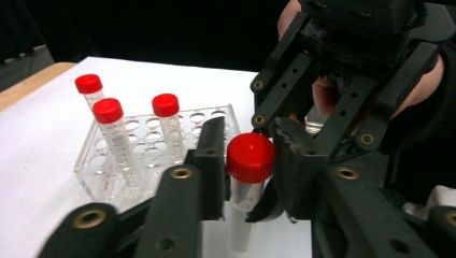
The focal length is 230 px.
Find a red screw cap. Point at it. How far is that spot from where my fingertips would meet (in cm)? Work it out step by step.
Where the fingertips would meet: pixel (247, 144), depth: about 11.4 cm
Red screw cap: pixel (165, 102), depth: about 18.4 cm
Forward = object depth - fingertip depth = 18.4 - 11.4 = 7.0 cm
Right of the fingertips: about -5.9 cm
Down from the fingertips: about -2.9 cm
Distance = sqrt(forward^2 + right^2 + down^2) = sqrt(7.0^2 + (-5.9)^2 + (-2.9)^2) = 9.6 cm
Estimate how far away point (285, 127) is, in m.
0.088
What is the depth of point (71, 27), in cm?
120.8
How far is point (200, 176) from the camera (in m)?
0.068
